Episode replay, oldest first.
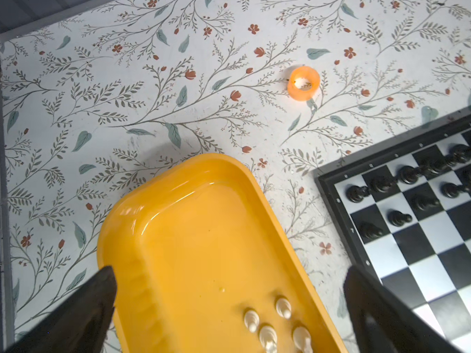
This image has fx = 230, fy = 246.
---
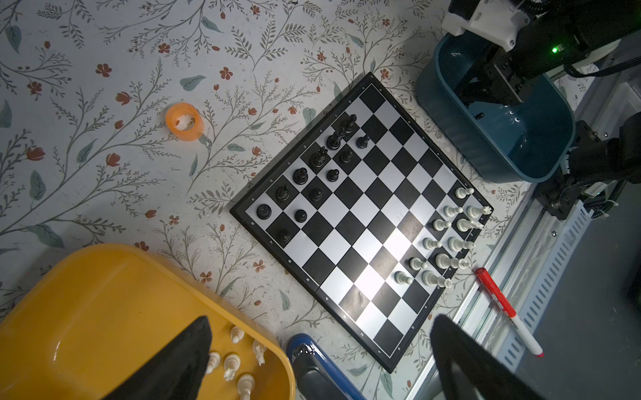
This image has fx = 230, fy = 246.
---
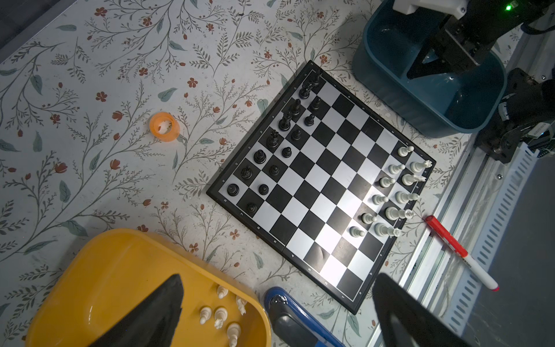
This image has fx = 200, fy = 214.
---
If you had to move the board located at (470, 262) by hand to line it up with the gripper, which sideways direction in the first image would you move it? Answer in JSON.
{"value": "left"}
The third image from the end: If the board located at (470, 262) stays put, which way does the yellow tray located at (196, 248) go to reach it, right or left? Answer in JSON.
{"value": "right"}
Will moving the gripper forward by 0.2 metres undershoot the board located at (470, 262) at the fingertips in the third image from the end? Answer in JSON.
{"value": false}
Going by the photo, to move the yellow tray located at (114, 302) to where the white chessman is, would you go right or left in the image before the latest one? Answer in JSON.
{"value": "right"}
